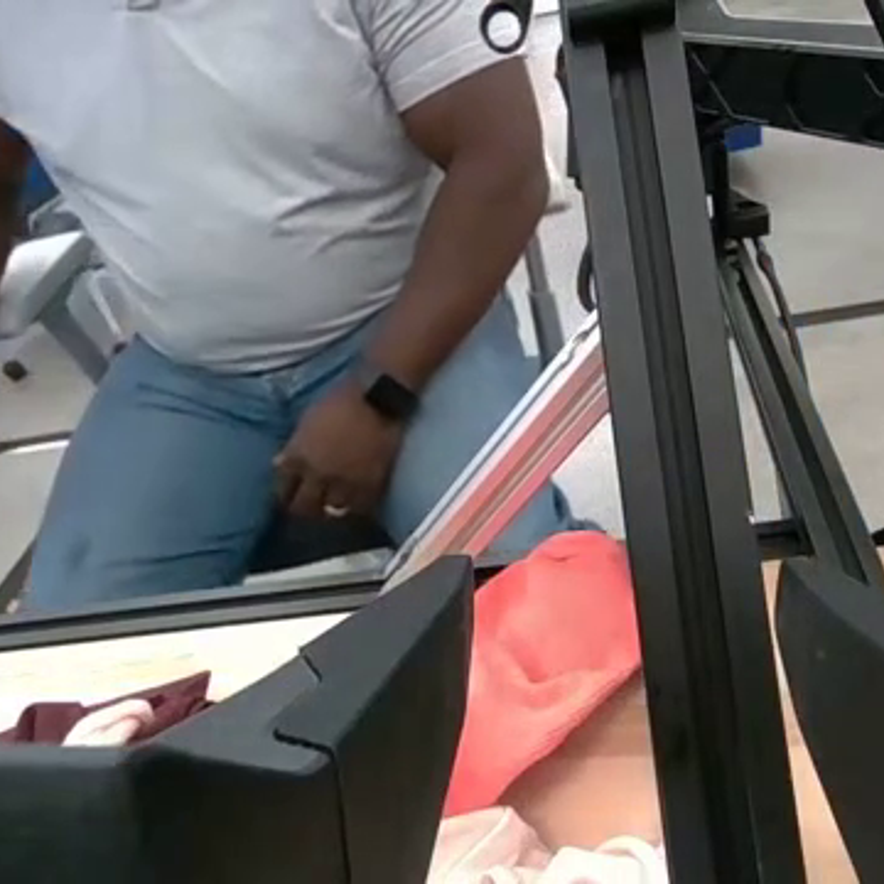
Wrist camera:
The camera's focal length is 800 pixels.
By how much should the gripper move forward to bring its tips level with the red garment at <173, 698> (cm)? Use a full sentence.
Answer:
Only counting the approach direction, the red garment at <173, 698> is forward of the fingertip plane by 11.8 cm.
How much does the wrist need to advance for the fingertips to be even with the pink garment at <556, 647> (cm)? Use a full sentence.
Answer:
Along the gripper's pointing direction, the pink garment at <556, 647> lies ahead of the fingertips by 12.7 cm.
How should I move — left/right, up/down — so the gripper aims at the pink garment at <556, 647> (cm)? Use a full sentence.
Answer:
You point straight at the pink garment at <556, 647> after moving 1.0 cm left and 9.5 cm down.
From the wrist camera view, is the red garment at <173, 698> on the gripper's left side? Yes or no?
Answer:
Yes
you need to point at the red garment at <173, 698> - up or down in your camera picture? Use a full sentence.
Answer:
To aim directly at the red garment at <173, 698>, the end effector must shift, in its own camera frame, down.
